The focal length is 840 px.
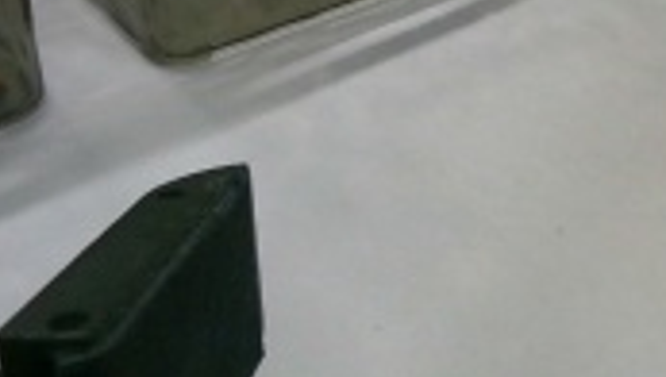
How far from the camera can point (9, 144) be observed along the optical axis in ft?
0.68

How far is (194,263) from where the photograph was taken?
0.09 m

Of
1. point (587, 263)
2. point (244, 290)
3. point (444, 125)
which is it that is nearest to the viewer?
point (244, 290)

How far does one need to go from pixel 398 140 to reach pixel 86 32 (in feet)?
0.29

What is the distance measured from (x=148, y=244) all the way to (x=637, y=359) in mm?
130

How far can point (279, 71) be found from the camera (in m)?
0.23

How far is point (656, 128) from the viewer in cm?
23.3

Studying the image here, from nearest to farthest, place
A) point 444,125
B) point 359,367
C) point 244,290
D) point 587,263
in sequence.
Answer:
point 244,290, point 359,367, point 587,263, point 444,125

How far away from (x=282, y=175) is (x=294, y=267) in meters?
0.03

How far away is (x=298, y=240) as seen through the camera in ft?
0.64

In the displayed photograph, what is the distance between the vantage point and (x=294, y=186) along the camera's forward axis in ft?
0.68

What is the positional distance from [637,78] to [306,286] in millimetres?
131

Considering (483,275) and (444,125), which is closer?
(483,275)

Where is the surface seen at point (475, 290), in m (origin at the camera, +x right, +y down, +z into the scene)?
(0.033, 0.023, 0.188)

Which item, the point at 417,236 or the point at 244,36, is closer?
the point at 417,236

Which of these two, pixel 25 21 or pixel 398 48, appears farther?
pixel 398 48

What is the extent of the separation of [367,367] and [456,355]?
0.02 meters

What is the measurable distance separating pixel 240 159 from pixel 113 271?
0.13 m

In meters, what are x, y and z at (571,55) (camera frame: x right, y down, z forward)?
(0.075, -0.042, 0.254)

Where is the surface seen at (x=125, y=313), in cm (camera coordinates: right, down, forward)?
(-1.6, 1.0, 7.3)

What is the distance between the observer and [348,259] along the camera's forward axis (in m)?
0.19

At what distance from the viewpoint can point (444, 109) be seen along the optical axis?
0.757 ft

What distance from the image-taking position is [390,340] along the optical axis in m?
0.18
